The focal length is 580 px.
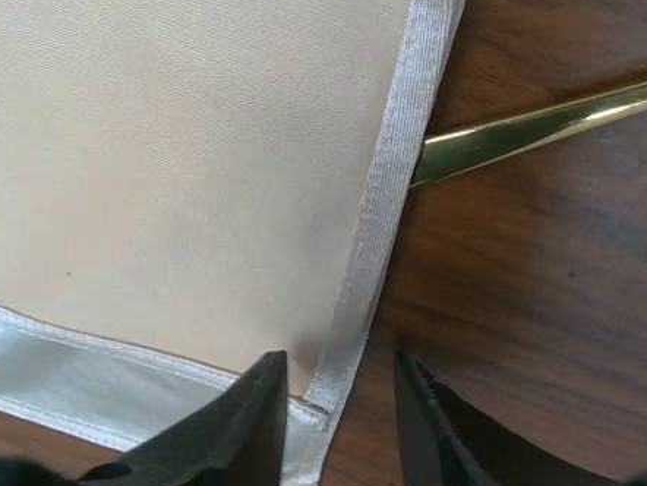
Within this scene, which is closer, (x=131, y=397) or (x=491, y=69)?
(x=491, y=69)

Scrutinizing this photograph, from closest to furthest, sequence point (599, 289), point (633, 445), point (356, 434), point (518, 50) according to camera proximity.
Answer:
1. point (518, 50)
2. point (599, 289)
3. point (633, 445)
4. point (356, 434)

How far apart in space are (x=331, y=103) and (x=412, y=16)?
0.022 m

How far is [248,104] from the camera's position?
12.2 centimetres

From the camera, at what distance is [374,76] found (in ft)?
0.367

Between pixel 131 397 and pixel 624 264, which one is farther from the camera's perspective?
pixel 131 397

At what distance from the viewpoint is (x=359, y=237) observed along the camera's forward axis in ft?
0.431

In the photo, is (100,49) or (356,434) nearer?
(100,49)

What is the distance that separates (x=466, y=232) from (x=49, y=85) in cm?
9.7

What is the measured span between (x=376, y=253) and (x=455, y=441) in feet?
0.183

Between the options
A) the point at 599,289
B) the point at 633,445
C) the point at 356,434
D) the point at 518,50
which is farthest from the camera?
the point at 356,434

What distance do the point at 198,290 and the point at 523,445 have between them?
0.096m

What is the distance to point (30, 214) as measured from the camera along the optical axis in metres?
0.155

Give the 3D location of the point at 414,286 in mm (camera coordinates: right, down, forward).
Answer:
(22, 10, 135)

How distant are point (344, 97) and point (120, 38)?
0.156 ft

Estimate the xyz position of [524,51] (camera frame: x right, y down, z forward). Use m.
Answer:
(0.036, -0.034, 0.103)

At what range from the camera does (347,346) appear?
5.90 inches

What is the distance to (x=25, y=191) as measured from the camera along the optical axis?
0.150 meters

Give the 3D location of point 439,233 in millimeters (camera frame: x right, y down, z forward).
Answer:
(25, -2, 126)

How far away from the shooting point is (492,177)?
11.6cm

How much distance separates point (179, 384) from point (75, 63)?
9.6cm

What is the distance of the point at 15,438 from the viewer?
0.734 feet

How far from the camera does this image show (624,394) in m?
0.137
